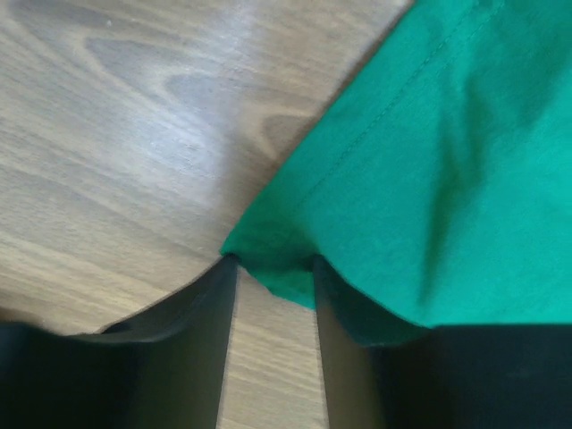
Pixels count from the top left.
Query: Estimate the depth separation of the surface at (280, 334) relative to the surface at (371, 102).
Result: 2.1 inches
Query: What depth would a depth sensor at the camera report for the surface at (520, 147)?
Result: 4.9 inches
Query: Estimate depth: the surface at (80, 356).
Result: 1.7 inches
